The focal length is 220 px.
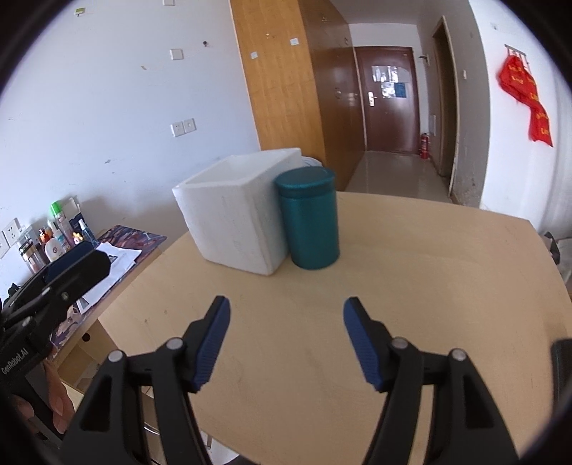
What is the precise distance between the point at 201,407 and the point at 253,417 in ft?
0.214

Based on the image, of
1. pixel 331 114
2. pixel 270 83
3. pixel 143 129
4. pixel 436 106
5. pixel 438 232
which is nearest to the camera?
pixel 438 232

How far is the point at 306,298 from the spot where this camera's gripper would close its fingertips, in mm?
182

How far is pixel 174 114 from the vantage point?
39.23 inches

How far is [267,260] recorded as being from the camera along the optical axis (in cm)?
33.2

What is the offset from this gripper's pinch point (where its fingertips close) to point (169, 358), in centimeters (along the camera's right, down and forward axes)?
(-4.5, 0.7, -6.4)

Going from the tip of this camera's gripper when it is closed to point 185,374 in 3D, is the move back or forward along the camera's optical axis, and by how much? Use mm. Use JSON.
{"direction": "back", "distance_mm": 66}

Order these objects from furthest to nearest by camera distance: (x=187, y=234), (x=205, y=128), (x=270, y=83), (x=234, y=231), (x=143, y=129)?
(x=270, y=83) > (x=205, y=128) > (x=143, y=129) > (x=187, y=234) > (x=234, y=231)

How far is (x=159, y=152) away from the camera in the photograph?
98.9cm

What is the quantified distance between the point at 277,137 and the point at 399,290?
5.622ft

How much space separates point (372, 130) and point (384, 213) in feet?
12.304

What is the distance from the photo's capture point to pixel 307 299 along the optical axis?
301mm

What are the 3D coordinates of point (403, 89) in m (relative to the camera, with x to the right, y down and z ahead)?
(1.981, -2.591, 2.623)

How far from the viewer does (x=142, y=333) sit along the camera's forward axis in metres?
0.282

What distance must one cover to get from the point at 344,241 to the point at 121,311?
461mm

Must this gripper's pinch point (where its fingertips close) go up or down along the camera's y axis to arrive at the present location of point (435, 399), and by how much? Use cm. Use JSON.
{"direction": "down", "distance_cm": 2.5}

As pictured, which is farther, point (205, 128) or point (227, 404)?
point (205, 128)

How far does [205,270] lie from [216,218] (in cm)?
12.4

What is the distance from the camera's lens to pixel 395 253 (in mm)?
340

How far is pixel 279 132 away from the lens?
1.647 metres

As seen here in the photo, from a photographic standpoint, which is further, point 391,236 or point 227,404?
point 391,236

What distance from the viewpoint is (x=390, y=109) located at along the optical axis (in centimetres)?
296.1

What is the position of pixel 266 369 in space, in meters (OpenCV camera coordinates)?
(-0.023, 0.146, 0.224)

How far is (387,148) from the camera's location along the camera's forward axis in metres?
3.422

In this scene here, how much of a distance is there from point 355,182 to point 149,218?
2.224m

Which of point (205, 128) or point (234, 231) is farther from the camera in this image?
point (205, 128)

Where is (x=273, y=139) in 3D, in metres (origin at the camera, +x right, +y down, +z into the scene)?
(-0.108, -0.878, 1.703)
